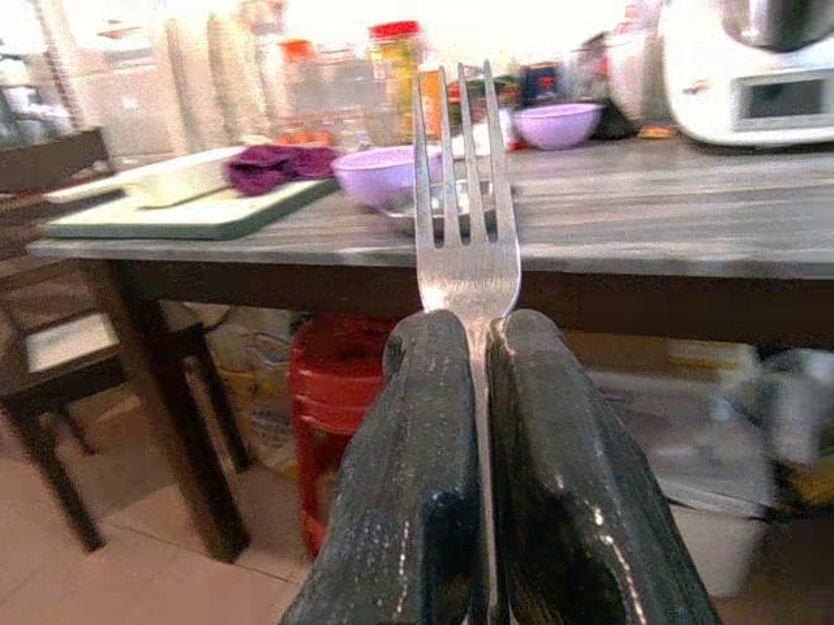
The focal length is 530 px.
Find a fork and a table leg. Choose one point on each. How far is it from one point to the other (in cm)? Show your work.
Fork: pixel (467, 276), depth ≈ 11.7 cm
Table leg: pixel (154, 370), depth ≈ 85.5 cm
Offset across the image ≈ 45.3 cm
Depth offset = 85.5 - 11.7 = 73.8 cm
Straight-line distance = sqrt(offset across the image^2 + depth offset^2) = sqrt(45.3^2 + 73.8^2) = 86.6 cm
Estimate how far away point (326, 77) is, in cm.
102.9
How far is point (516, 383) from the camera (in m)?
0.072
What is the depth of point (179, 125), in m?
1.236
